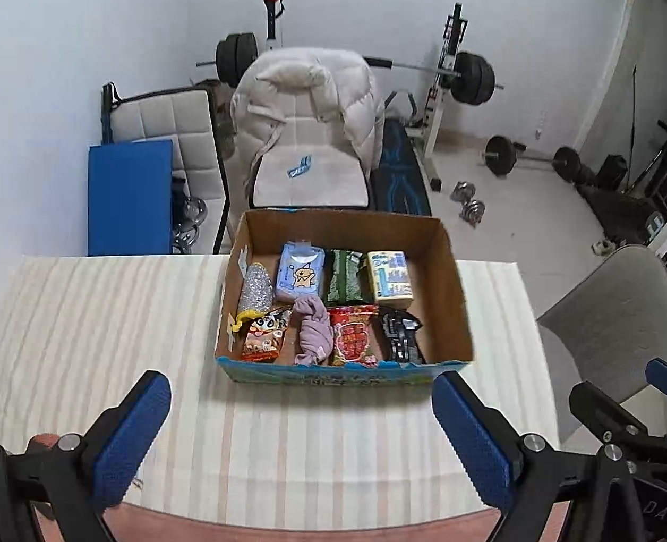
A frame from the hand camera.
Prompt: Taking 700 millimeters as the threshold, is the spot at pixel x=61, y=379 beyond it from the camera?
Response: no

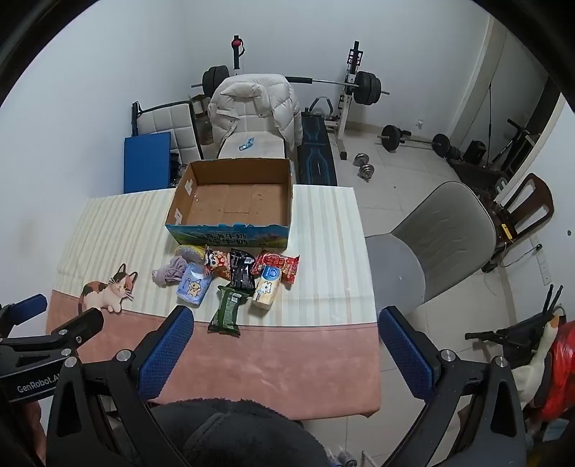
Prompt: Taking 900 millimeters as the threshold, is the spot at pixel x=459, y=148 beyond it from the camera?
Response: yes

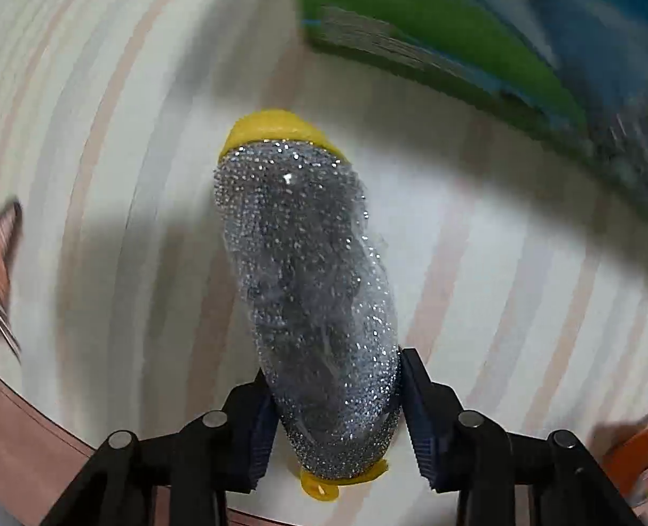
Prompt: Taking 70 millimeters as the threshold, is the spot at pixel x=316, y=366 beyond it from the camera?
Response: yes

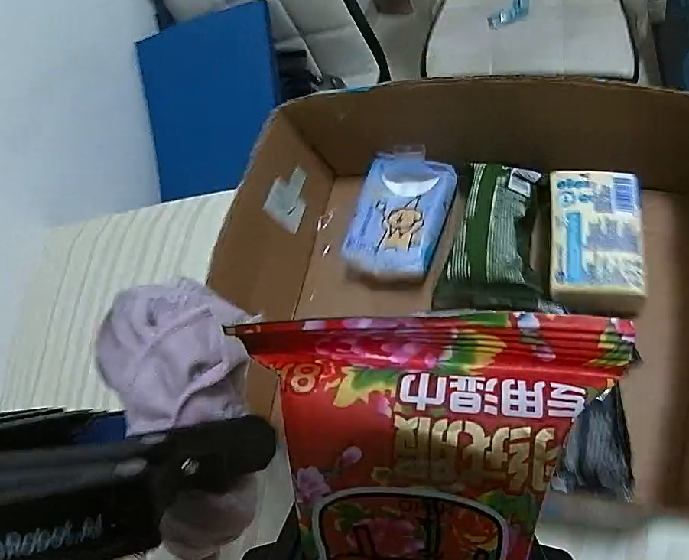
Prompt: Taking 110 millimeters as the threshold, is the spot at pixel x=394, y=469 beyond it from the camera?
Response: no

